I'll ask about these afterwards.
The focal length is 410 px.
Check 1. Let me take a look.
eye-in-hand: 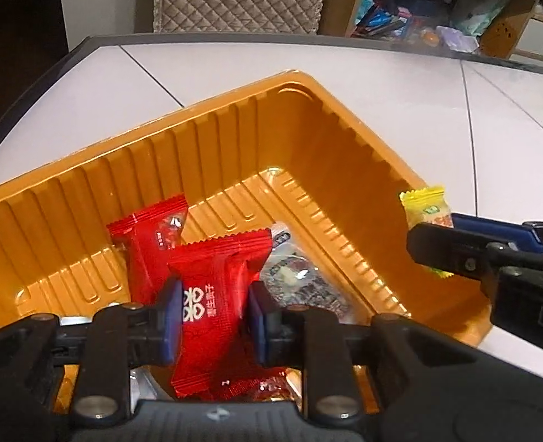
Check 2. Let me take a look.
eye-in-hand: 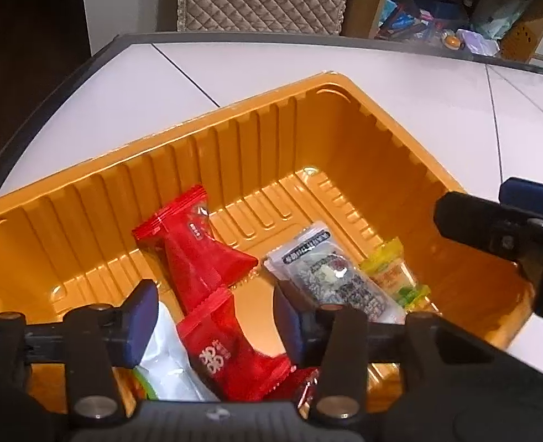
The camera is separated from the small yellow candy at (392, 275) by twenty-seven centimetres.
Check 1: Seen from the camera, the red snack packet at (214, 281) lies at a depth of fifteen centimetres.
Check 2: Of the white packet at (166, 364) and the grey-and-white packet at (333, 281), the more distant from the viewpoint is the grey-and-white packet.
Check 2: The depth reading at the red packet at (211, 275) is twenty-three centimetres.
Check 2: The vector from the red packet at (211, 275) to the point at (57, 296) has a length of ten centimetres.
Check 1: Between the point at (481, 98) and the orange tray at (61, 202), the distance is forty-seven centimetres.
